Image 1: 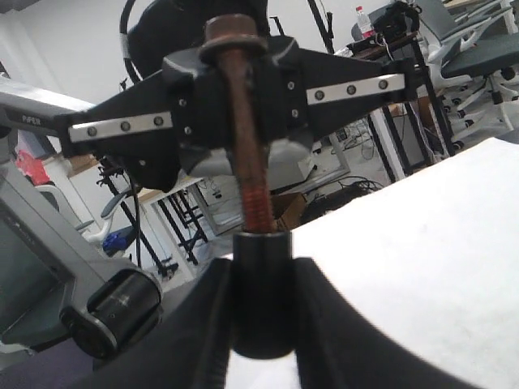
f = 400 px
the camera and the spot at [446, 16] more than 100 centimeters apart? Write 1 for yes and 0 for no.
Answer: 1
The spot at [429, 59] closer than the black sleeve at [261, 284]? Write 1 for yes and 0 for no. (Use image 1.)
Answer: 0
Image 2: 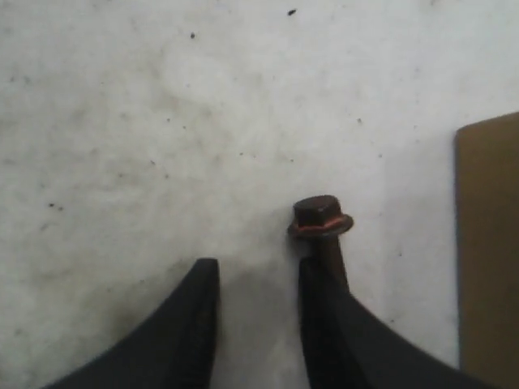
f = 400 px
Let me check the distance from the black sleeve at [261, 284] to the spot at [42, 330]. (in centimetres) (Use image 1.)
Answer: 201.7 centimeters
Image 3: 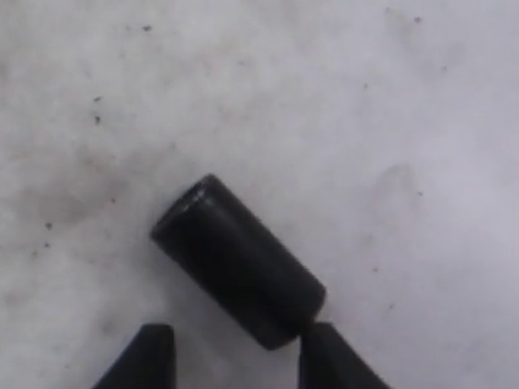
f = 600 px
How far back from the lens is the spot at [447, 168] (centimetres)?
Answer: 13.6 centimeters
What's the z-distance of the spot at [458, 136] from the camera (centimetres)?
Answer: 13.6 centimeters
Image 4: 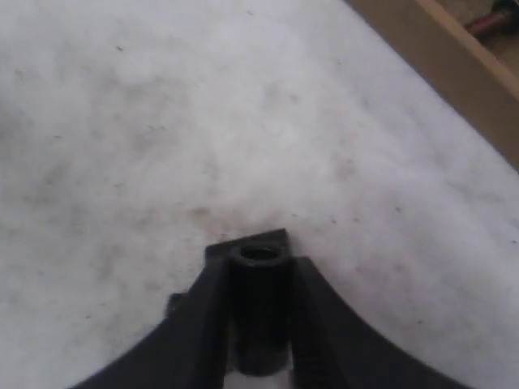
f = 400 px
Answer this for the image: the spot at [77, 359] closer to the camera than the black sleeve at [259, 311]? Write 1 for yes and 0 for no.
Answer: 0
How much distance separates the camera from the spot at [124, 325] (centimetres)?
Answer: 16.8 centimeters
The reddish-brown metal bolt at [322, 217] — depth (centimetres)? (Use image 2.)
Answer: 11.6 centimeters
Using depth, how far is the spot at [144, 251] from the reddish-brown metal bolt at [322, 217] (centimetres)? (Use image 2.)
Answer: 5.4 centimeters
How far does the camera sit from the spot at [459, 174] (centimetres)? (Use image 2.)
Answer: 14.4 centimeters
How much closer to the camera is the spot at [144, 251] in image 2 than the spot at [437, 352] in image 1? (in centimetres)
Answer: 27.0 centimeters
